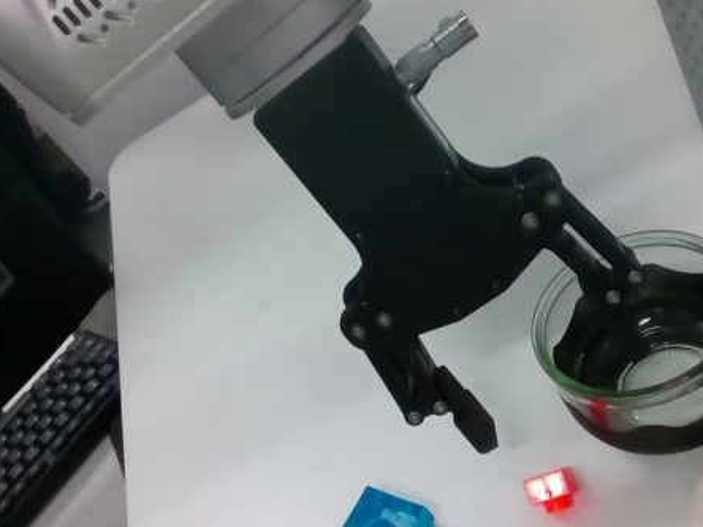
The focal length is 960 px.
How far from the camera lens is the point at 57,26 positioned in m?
0.223

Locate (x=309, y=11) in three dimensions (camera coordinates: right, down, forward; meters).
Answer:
(-0.011, -0.064, 0.246)

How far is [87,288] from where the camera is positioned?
2.683 ft

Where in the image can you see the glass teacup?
(654, 355)

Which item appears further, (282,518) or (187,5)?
(282,518)

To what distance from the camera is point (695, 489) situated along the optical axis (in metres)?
0.326

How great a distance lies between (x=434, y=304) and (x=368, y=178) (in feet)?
0.160

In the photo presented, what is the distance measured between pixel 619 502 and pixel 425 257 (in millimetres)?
124

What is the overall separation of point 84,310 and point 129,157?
0.162 metres

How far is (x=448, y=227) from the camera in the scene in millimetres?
281

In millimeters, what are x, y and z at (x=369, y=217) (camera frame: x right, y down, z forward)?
(5, -13, 280)

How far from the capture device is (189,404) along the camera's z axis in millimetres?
500

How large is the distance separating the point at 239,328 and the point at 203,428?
0.062 meters

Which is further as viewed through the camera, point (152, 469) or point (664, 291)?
point (152, 469)

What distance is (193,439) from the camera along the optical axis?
0.479m

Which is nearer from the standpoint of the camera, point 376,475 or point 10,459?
point 376,475

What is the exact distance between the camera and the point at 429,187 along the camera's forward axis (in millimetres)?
275

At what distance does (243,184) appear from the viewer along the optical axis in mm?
619
